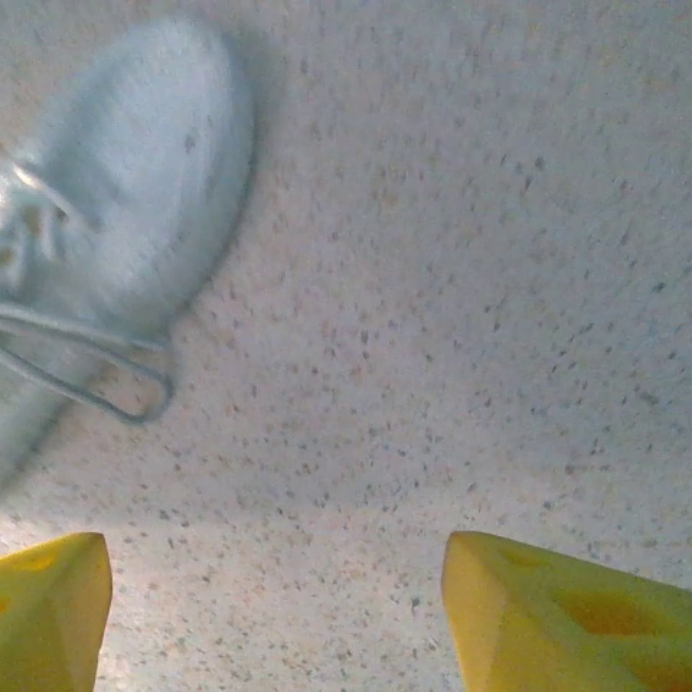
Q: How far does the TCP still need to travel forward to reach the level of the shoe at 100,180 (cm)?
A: 16.1
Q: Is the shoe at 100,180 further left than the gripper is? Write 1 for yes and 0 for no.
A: 1
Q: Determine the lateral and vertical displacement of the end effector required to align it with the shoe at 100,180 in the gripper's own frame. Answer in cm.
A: 6.8 to the left, 3.4 up
